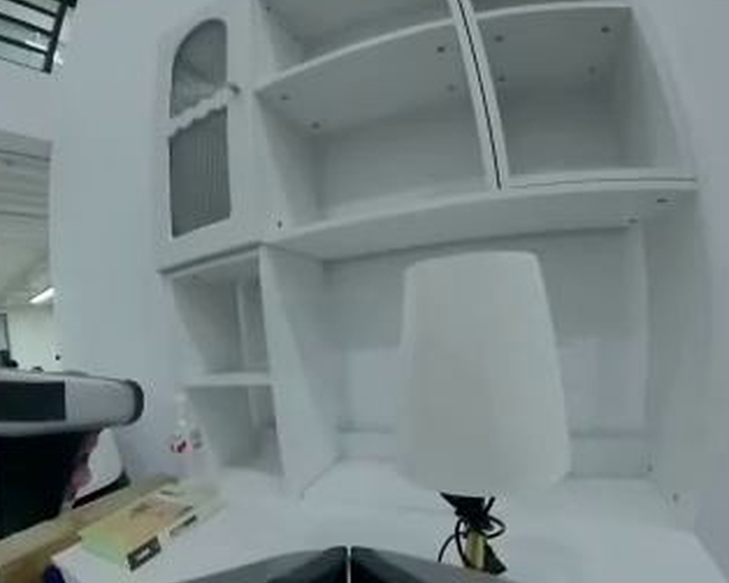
Prompt: If I'm looking through this camera, how far away is the lamp located at 477,375?
Response: 236 mm

Prompt: I'm trying to figure out how much farther back the spot at pixel 632,368 is than the spot at pixel 428,333. Any idea?
Response: 355 mm

Prompt: Tell me the distance from the viewpoint to the spot at pixel 154,152.
Response: 777 mm

Prompt: What's the distance to the spot at pixel 196,435 from the camera position?
Response: 683 mm

